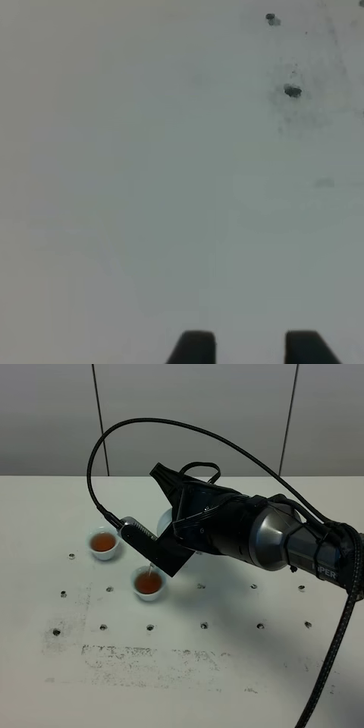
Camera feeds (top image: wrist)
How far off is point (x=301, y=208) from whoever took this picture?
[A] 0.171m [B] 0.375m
B
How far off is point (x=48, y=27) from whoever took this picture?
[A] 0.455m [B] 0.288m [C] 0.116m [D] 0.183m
A
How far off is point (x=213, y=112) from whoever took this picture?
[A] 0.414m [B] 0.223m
A
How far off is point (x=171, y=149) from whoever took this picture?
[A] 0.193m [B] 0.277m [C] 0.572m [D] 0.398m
D
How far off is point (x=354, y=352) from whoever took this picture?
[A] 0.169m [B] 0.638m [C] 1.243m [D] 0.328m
D
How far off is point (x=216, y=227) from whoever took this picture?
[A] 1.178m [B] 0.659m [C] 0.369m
C
